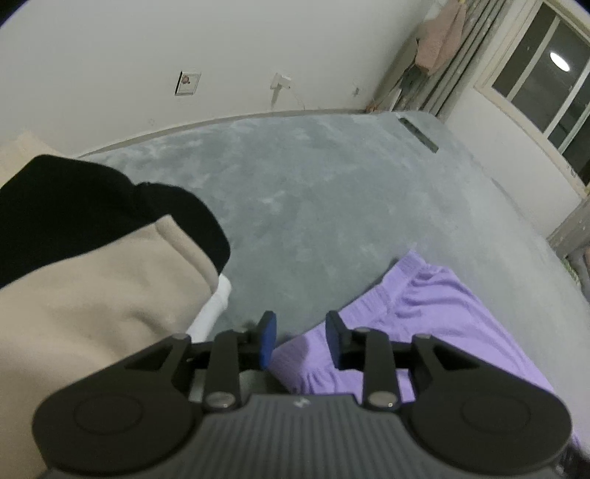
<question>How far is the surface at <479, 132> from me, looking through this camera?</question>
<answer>The surface at <479, 132> sits about 1.837 m away.</answer>
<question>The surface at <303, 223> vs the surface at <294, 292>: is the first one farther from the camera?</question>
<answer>Yes</answer>
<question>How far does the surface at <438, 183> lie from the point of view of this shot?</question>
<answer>It's roughly 0.551 m from the lens.</answer>
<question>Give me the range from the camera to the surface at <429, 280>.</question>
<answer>Its depth is about 0.249 m.</answer>
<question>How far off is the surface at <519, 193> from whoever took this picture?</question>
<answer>It's 1.812 m away.</answer>
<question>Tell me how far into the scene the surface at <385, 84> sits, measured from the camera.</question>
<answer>Around 1.957 m.</answer>
